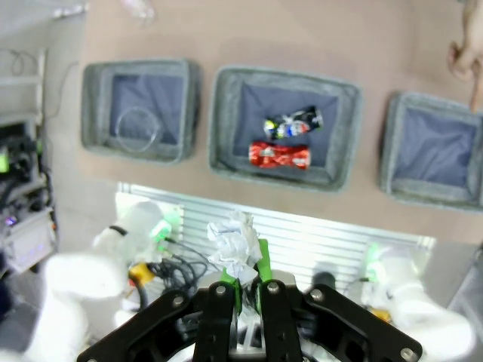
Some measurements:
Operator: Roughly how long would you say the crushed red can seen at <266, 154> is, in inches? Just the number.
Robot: 4.8
